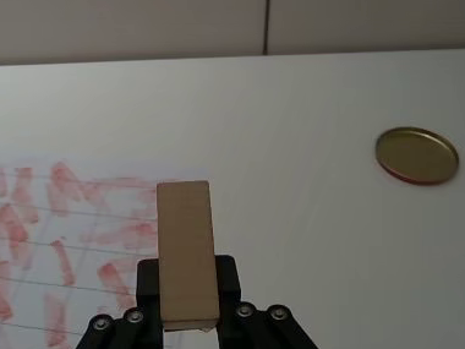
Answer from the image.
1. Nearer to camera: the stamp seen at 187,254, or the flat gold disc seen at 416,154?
the stamp
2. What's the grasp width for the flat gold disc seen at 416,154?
6.4 centimeters
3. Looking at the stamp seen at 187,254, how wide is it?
1.9 centimeters
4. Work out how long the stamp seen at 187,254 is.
4.9 centimeters
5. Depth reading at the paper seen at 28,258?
35.5 centimeters
